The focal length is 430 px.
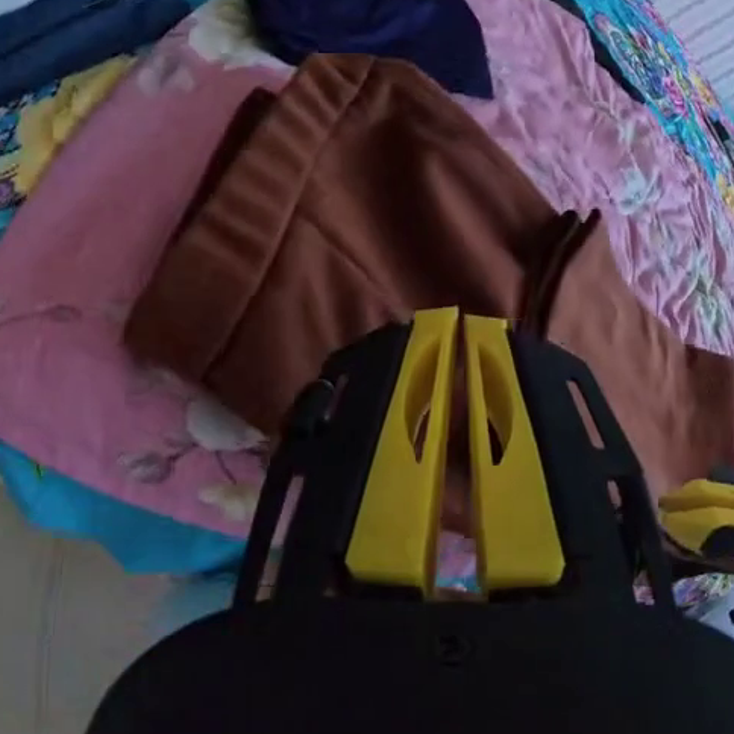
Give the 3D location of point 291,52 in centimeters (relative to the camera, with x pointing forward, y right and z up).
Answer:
(27.3, -7.0, 23.5)

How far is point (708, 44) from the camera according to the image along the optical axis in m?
1.161

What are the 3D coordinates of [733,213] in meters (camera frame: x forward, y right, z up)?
(0.869, 1.044, 0.428)

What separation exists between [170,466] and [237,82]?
0.821ft

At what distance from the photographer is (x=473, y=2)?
16.59 inches

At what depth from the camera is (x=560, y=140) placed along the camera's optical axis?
43.7 cm

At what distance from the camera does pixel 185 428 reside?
22.7 cm

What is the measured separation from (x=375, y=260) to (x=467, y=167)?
100mm

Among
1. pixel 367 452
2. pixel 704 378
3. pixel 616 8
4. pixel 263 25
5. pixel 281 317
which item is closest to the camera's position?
pixel 367 452

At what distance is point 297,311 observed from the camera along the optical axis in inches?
8.30

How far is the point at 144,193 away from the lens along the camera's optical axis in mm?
226

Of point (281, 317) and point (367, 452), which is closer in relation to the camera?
point (367, 452)

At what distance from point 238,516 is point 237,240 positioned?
0.155 metres

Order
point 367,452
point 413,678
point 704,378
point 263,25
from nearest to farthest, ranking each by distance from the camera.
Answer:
1. point 413,678
2. point 367,452
3. point 263,25
4. point 704,378

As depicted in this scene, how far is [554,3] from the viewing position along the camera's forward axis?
1.782 ft

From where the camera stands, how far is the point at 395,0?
1.065ft

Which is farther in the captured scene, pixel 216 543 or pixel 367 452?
pixel 216 543

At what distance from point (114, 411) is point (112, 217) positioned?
106 millimetres

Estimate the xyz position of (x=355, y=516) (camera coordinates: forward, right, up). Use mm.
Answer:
(75, -3, -26)

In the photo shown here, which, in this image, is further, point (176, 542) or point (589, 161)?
point (589, 161)

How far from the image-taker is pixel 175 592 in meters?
0.271

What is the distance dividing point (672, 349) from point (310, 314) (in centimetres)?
44.1

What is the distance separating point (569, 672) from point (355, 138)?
27.1 centimetres
